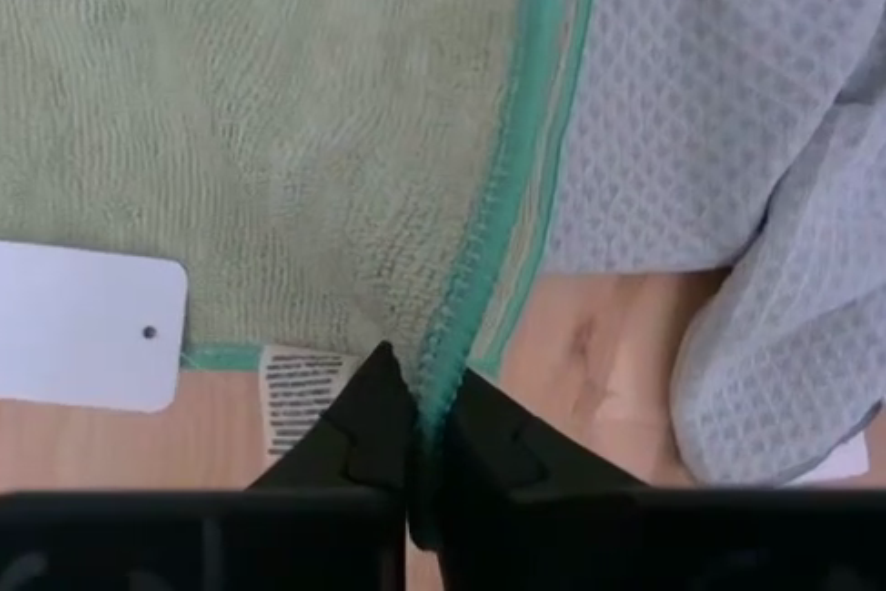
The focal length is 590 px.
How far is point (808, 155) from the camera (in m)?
0.177
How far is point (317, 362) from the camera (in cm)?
17.2
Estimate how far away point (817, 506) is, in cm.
3.5
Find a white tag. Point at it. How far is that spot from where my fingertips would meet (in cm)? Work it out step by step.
Where the fingertips would meet: pixel (410, 371), depth ≈ 11.0 cm
White tag: pixel (68, 322), depth ≈ 15.6 cm
Ahead = object depth - fingertip depth = 15.6 - 11.0 = 4.6 cm
Right of the fingertips ≈ -8.7 cm
Down from the fingertips ≈ -0.5 cm
Straight-line distance = sqrt(ahead^2 + right^2 + down^2) = sqrt(4.6^2 + (-8.7)^2 + (-0.5)^2) = 9.9 cm
